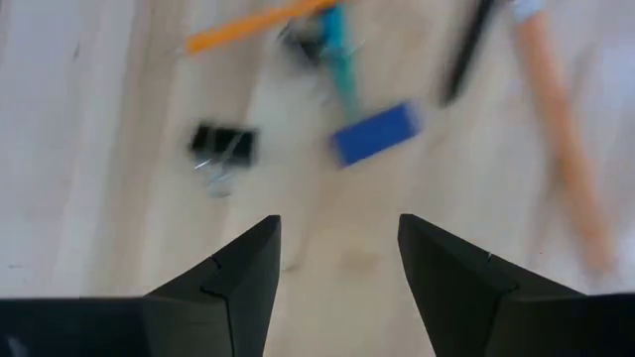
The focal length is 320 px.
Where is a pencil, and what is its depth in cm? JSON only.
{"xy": [252, 24], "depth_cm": 16.0}
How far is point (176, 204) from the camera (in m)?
0.179
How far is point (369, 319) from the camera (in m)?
0.190
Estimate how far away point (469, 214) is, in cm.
18.9
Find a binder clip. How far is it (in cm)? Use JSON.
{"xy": [220, 149], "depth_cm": 17.0}
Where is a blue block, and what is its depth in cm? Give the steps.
Pixel: (377, 133)
Edges: (335, 151), (418, 116)
Size in pixels = sqrt((418 - 335)^2 + (151 - 116)^2) = 90 px
Actual size: about 5.2 cm
Depth = focal length * actual size / size in pixels = 320 * 5.2 / 90 = 18.5 cm
